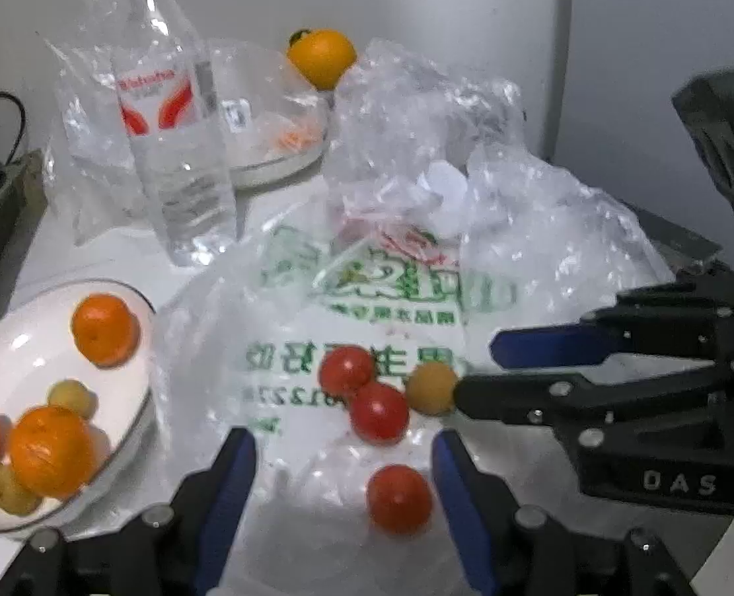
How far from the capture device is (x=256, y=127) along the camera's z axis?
0.350 m

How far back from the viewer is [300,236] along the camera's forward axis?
26.2 centimetres

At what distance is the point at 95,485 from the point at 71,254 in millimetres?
287

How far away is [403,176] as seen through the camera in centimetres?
26.5

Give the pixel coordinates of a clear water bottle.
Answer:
[171, 129]

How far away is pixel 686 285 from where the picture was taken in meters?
0.140

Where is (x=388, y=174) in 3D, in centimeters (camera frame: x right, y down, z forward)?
(1.6, -8.5, 27.1)

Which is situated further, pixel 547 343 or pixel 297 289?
pixel 297 289

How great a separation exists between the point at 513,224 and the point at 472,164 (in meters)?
0.052

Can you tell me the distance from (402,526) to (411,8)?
2.360 feet

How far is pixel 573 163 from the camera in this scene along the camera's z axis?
58.2 centimetres

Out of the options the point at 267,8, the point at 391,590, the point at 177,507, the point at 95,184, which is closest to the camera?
the point at 177,507

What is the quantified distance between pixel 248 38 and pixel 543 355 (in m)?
0.578

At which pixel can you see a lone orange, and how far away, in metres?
(320,56), 0.455 metres

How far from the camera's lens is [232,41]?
313 millimetres

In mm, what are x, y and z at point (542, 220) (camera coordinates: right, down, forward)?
(128, -59, 274)

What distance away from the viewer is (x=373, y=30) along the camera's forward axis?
0.561 meters

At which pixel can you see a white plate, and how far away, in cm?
(12, 360), 19.5 cm

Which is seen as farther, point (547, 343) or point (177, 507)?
point (547, 343)

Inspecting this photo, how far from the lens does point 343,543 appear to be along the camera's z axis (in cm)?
13.9
